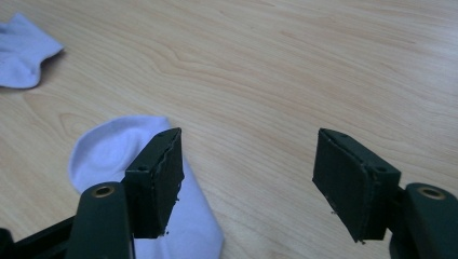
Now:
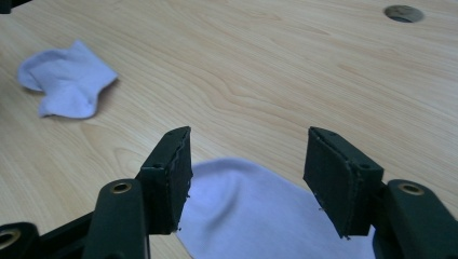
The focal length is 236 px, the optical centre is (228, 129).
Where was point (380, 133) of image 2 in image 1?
[312, 87]
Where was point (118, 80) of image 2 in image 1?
[64, 52]
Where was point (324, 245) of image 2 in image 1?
[256, 180]
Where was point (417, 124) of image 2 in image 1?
[344, 78]
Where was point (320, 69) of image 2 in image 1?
[263, 36]
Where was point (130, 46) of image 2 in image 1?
[77, 21]
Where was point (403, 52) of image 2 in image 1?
[338, 19]
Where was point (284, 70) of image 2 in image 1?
[230, 38]
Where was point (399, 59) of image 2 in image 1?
[334, 26]
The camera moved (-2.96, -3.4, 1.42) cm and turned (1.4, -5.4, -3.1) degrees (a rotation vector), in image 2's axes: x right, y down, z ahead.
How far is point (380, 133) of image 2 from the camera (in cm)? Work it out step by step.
In image 1: (312, 87)
Lens distortion: small
With the camera's turn undone = (312, 87) rotated by (-1.4, 5.4, 3.1) degrees = (340, 97)
Disparity in x = 340 - 380 = -40 px
Pixels from centre = 340 - 228 = 112 px
Depth = (focal length * move right - pixels from centre * move ahead) / disparity = (236 * (-2.96) - 112 * 1.42) / (-40) = (-698.56 - 159.04) / (-40) = -857.6 / (-40) = 21.4 cm
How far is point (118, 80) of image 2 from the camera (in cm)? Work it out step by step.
In image 1: (64, 52)
Lens distortion: small
With the camera's turn undone = (64, 52) rotated by (-1.4, 5.4, 3.1) degrees = (100, 55)
Disparity in y = 55 - 80 = -25 px
Pixels from centre = 55 - 129 = -74 px
Depth = (focal length * move down - pixels from centre * move ahead) / disparity = (236 * (-3.4) - (-74) * 1.42) / (-25) = (-802.4 - (-105.08)) / (-25) = -697.32 / (-25) = 27.9 cm
